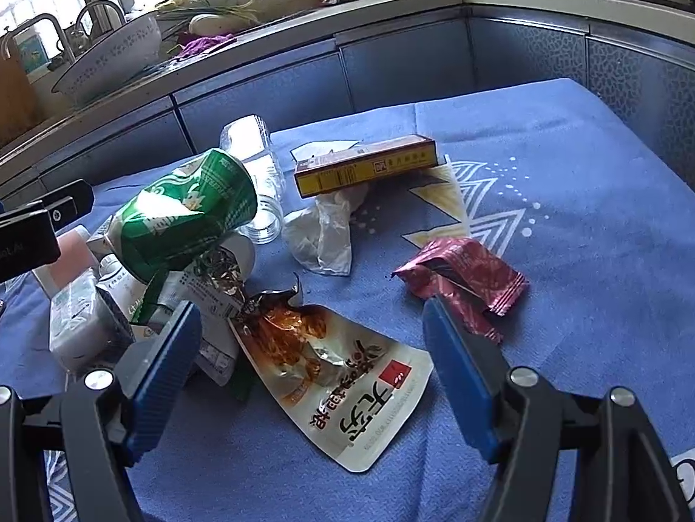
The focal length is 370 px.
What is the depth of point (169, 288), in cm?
20.8
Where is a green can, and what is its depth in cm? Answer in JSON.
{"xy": [187, 216], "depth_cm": 23.3}
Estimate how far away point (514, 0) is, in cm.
63.0
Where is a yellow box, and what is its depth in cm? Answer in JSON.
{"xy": [366, 164], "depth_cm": 30.7}
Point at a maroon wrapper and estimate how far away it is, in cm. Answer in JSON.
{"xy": [463, 279], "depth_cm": 21.1}
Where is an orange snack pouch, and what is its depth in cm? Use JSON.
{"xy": [339, 374], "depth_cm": 20.0}
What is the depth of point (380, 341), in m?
0.21
